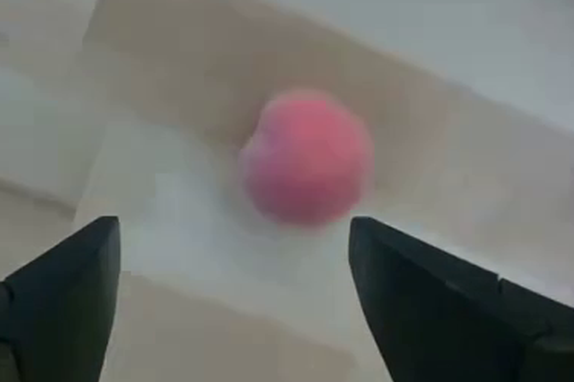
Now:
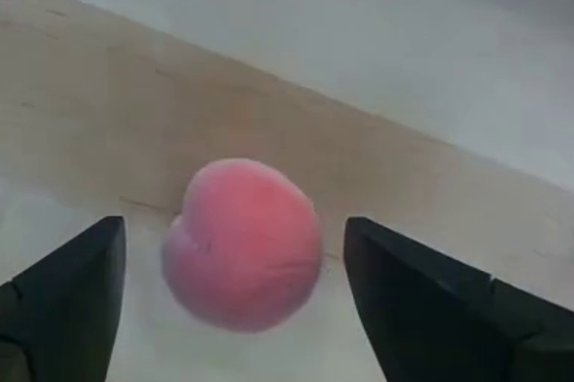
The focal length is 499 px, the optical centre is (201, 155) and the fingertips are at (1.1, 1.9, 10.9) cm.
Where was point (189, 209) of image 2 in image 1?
[262, 131]
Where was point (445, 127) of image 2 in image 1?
[468, 73]
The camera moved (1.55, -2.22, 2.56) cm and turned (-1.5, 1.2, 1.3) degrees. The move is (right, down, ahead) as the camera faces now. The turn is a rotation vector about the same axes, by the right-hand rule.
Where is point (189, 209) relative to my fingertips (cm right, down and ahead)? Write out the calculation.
In image 1: (262, 131)
Lens distortion: small
Without the rotation = (262, 131) rotated by (1.5, -1.2, -1.3) degrees = (251, 117)
Parallax in y = 117 - 209 = -92 px
Pixels from centre = 117 - 155 = -38 px
Depth = (focal length * move down - pixels from centre * move ahead) / parallax = (499 * (-2.22) - (-38) * 2.56) / (-92) = (-1107.78 - (-97.28)) / (-92) = -1010.5 / (-92) = 11.0 cm
Right of the camera = (x - centre x) * depth / focal length = (189 - 201) * 11.0 / 499 = -0.3 cm
Down from the camera = (y - centre y) * depth / focal length = (209 - 155) * 11.0 / 499 = 1.2 cm
From the fingertips = (right, down, depth) - fingertips = (-0.3, 1.2, 11.0) - (1.1, 1.9, 10.9) = (-1.4, -0.7, 0.1) cm
If I closed now, would that point be between the fingertips? yes
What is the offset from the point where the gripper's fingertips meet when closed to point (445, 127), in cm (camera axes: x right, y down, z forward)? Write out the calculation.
In image 1: (468, 73)
Lens distortion: small
Without the rotation = (468, 73) rotated by (1.5, -1.2, -1.3) degrees = (454, 55)
Parallax in y = 55 - 127 = -72 px
Pixels from centre = 55 - 155 = -100 px
Depth = (focal length * move down - pixels from centre * move ahead) / parallax = (499 * (-2.22) - (-100) * 2.56) / (-72) = (-1107.78 - (-256)) / (-72) = -851.78 / (-72) = 11.8 cm
Right of the camera = (x - centre x) * depth / focal length = (445 - 201) * 11.8 / 499 = 5.8 cm
Down from the camera = (y - centre y) * depth / focal length = (127 - 155) * 11.8 / 499 = -0.7 cm
From the fingertips = (right, down, depth) - fingertips = (5.8, -0.7, 11.8) - (1.1, 1.9, 10.9) = (4.7, -2.6, 0.9) cm
If I closed now, would that point be between the fingertips? no
